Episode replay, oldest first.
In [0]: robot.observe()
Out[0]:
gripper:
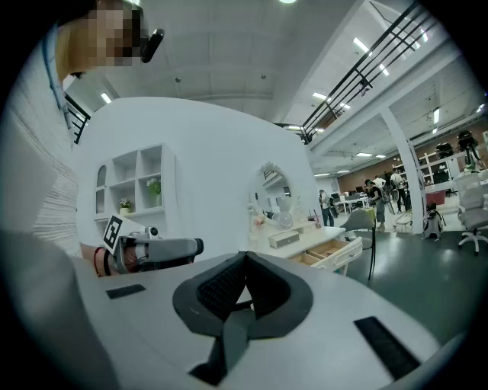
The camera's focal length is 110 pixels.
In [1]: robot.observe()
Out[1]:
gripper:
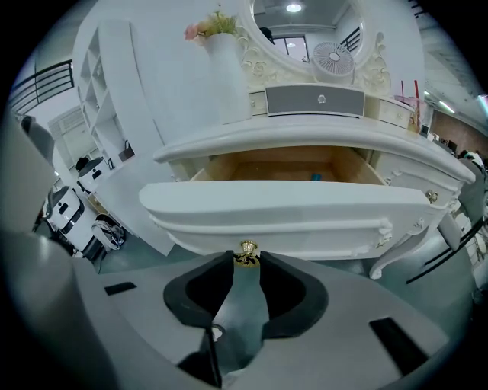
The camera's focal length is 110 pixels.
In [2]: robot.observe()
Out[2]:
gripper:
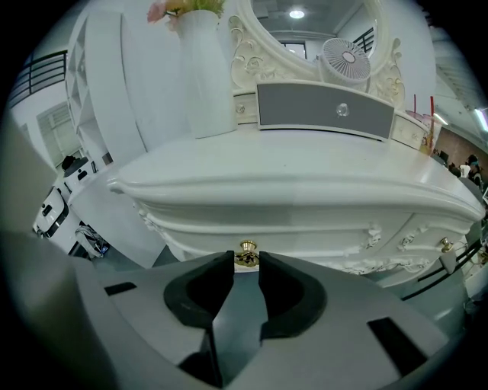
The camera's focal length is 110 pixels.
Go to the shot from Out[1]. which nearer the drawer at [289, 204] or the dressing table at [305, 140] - the drawer
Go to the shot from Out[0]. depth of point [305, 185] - 1.4 m
